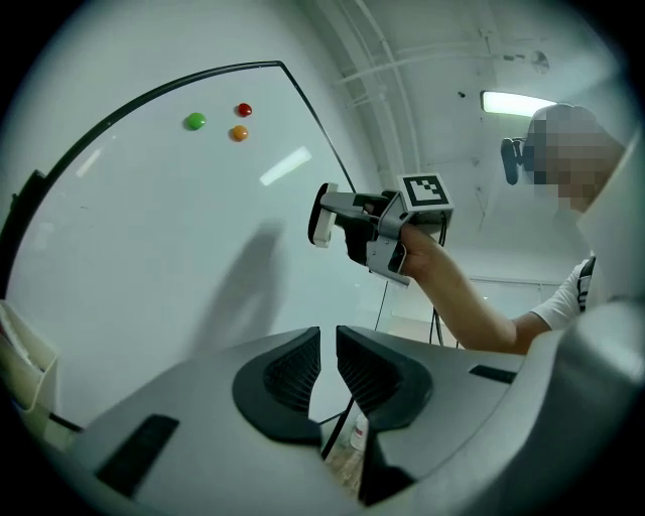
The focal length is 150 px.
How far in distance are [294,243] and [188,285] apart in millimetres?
223

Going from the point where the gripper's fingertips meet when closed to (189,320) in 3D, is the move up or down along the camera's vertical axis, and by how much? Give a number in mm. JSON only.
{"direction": "down", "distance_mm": 46}

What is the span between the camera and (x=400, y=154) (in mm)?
1538

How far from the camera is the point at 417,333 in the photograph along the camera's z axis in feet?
6.055

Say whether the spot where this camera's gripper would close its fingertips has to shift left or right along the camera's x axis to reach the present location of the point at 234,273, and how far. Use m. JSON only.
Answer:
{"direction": "left", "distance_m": 0.160}

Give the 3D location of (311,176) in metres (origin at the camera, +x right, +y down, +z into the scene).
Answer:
(-0.032, -0.210, 0.377)

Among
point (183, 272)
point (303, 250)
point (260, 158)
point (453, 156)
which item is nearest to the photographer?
point (183, 272)

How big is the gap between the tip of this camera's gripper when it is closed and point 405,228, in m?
0.158

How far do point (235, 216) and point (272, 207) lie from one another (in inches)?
3.20

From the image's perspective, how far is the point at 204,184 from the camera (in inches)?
7.35

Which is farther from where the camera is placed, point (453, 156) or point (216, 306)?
point (453, 156)

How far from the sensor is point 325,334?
44.2cm

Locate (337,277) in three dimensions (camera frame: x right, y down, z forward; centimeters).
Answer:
(4.2, 7.1, 48.7)

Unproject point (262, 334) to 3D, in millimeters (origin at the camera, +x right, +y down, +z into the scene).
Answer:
(-125, 159, 276)

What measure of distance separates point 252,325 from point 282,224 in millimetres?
213

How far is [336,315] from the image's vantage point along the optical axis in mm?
490

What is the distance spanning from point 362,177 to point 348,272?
1396 mm

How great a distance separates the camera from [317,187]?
0.399m

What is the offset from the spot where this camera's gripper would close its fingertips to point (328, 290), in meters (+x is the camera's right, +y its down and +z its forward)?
(0.004, 0.053, 0.340)

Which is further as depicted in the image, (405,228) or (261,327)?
(261,327)

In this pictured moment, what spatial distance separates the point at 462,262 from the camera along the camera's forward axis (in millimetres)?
1789

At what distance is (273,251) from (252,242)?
1.94 inches

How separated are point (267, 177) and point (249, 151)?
62 mm

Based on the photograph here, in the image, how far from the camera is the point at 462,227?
6.590ft

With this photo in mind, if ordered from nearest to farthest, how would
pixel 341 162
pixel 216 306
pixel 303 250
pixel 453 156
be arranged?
pixel 216 306 → pixel 303 250 → pixel 341 162 → pixel 453 156

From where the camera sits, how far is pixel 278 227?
305mm

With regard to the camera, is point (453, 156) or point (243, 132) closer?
point (243, 132)
